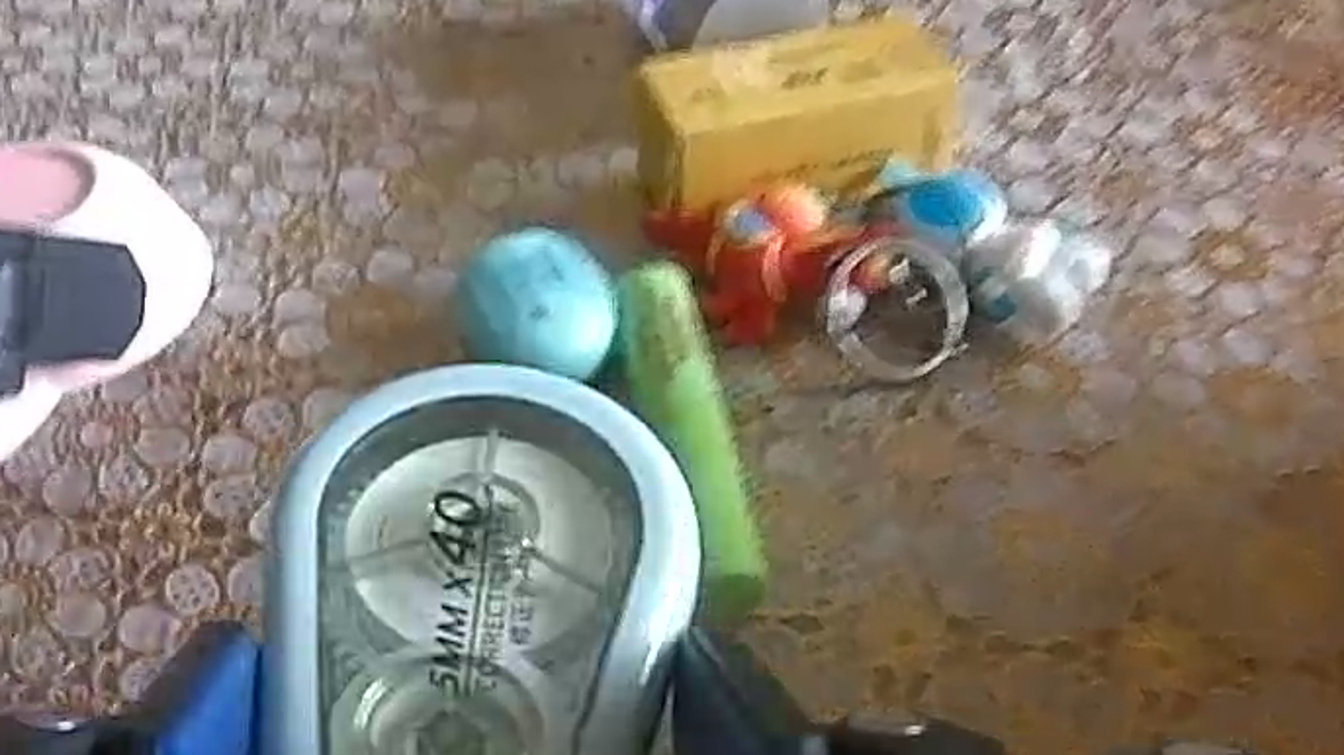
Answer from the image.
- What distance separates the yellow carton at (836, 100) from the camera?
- 0.316 meters
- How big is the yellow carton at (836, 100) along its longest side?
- 0.074 meters
